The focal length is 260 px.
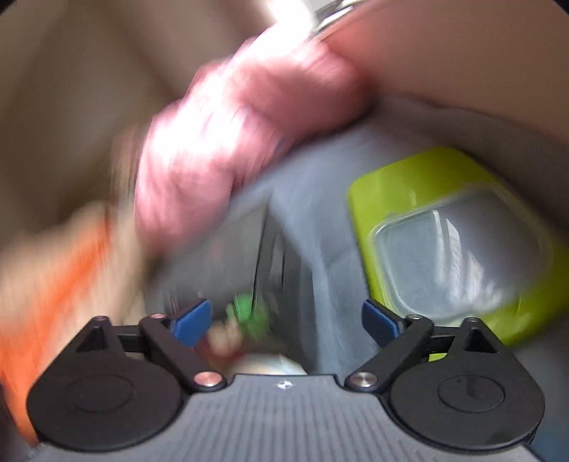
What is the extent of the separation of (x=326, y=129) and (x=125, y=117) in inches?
66.56

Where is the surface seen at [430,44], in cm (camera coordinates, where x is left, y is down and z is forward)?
(-24.4, -33.9, 30.9)

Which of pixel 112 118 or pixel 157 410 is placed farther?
pixel 112 118

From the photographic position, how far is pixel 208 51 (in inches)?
49.61

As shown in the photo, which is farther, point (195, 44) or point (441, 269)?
point (195, 44)

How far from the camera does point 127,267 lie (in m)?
0.93

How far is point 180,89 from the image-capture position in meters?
1.47

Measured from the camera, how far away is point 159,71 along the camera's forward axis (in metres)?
1.39

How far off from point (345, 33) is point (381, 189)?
0.58m

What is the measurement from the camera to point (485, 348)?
68 millimetres

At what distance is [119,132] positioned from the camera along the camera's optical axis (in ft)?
5.39

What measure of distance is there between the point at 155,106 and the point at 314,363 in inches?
77.09

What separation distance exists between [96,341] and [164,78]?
6.416 ft

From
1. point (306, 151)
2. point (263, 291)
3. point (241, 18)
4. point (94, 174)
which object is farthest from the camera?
point (94, 174)

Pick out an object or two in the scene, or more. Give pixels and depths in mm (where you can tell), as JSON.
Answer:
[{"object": "pink garment", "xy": [242, 135], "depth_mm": 715}, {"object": "green-haired doll", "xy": [249, 316]}, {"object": "orange-and-beige cloth", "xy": [64, 270], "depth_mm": 671}]

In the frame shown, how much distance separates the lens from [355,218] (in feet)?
1.27

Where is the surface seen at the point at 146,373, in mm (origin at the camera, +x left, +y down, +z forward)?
(35, 33, 53)

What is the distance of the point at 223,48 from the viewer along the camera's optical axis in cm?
125.7
